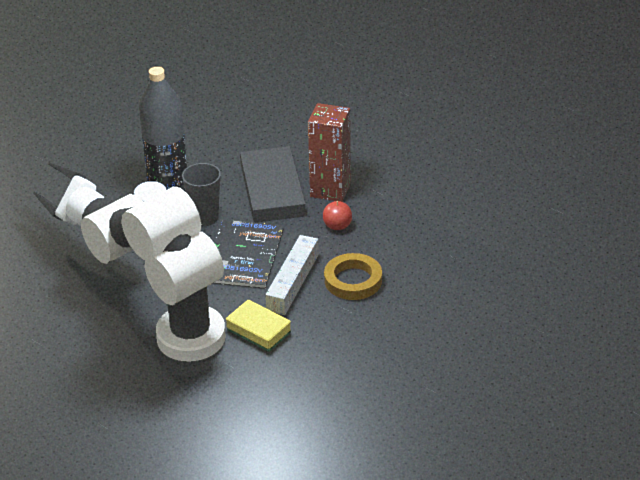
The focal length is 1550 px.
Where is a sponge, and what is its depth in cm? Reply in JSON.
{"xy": [258, 325], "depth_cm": 295.2}
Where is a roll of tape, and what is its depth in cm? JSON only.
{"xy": [353, 289], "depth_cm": 303.7}
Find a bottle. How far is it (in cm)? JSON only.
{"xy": [162, 132], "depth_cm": 317.6}
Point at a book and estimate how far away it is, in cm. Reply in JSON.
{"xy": [247, 252], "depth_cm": 315.2}
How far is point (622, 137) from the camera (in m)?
3.452
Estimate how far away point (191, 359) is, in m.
2.916
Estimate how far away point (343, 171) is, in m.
3.253
